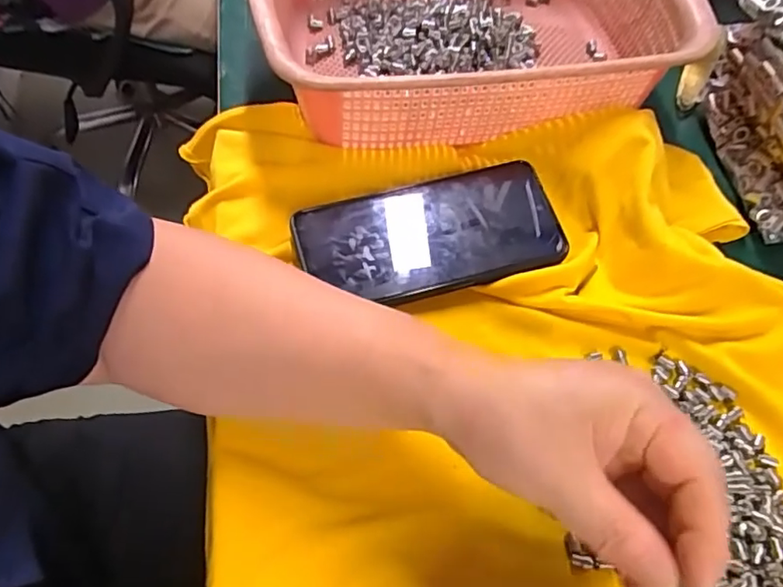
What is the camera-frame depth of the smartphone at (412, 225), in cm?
33.8
